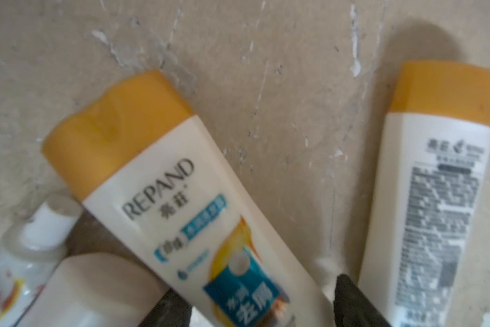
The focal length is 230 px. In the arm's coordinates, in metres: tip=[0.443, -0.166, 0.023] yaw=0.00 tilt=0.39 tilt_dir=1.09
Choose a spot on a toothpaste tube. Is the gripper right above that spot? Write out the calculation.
Toothpaste tube: at (6, 276)
Where the gripper would land: (263, 289)
Offset right in the picture ≈ -0.082 m
Offset up in the picture ≈ 0.020 m
Picture right, in the arm's axes = (cos(yaw), sin(yaw)) = (cos(0.00), sin(0.00)) = (1.000, 0.000)
Picture up, in the arm's axes = (-sin(yaw), cos(yaw)) = (0.000, 1.000)
Move = offset right × picture right + offset up × picture up = -0.082 × (1.000, 0.000) + 0.020 × (0.000, 1.000) = (-0.082, 0.020) m
New position = tip + move = (0.443, -0.166) + (-0.082, 0.020) = (0.361, -0.146) m
Length of the move = √((-0.082)² + 0.020²) = 0.084 m
Lined up (within 0.02 m)? 0.084 ≥ 0.02, so no
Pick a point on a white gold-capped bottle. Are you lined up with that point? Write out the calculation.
White gold-capped bottle: at (185, 211)
Where the gripper would land: (263, 289)
Offset right in the picture ≈ -0.026 m
Offset up in the picture ≈ 0.038 m
Picture right, in the arm's axes = (cos(yaw), sin(yaw)) = (cos(0.00), sin(0.00)) = (1.000, 0.000)
Picture up, in the arm's axes = (-sin(yaw), cos(yaw)) = (0.000, 1.000)
Move = offset right × picture right + offset up × picture up = -0.026 × (1.000, 0.000) + 0.038 × (0.000, 1.000) = (-0.026, 0.038) m
New position = tip + move = (0.443, -0.166) + (-0.026, 0.038) = (0.417, -0.128) m
Length of the move = √((-0.026)² + 0.038²) = 0.046 m
Lined up (within 0.02 m)? 0.046 ≥ 0.02, so no
